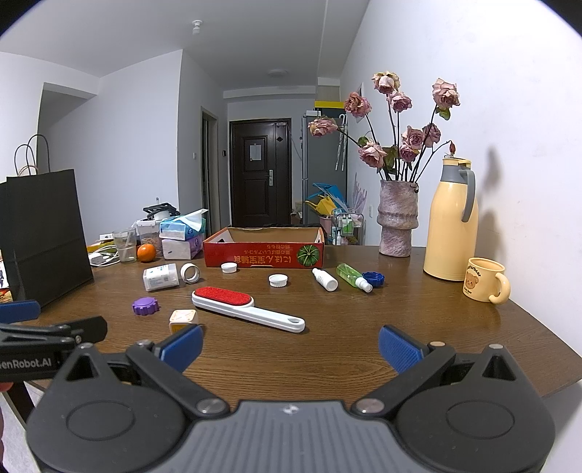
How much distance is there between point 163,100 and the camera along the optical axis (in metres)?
2.528

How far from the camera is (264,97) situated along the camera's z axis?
4405 millimetres

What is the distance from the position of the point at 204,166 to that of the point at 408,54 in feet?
11.562

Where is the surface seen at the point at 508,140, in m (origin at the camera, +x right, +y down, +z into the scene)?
(0.581, -0.328, 0.496)

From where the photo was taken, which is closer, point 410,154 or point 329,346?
point 329,346

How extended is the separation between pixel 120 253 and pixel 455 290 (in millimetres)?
990

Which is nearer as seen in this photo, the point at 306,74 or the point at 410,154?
the point at 410,154

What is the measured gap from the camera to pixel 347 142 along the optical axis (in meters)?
3.093

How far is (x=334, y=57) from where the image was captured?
2.652m

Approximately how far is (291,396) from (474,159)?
0.866 metres

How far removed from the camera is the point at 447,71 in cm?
70.6

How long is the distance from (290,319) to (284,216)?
4.828 m

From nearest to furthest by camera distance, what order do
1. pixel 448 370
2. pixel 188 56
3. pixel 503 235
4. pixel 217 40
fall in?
pixel 448 370
pixel 503 235
pixel 217 40
pixel 188 56

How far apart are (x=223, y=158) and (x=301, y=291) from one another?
4.668 metres

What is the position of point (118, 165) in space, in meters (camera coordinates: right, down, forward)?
(-2.184, -1.221, 2.733)

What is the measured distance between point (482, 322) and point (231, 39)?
3.502 m

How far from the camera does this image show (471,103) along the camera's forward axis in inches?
24.51

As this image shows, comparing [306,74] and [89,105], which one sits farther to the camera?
[306,74]

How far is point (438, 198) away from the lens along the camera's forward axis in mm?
611

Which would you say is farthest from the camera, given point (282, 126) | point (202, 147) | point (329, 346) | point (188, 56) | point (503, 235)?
point (282, 126)

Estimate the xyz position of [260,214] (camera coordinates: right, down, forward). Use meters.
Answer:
(-0.603, -0.925, 5.152)

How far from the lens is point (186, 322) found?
0.390 meters

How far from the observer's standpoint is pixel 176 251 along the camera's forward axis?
2.630ft
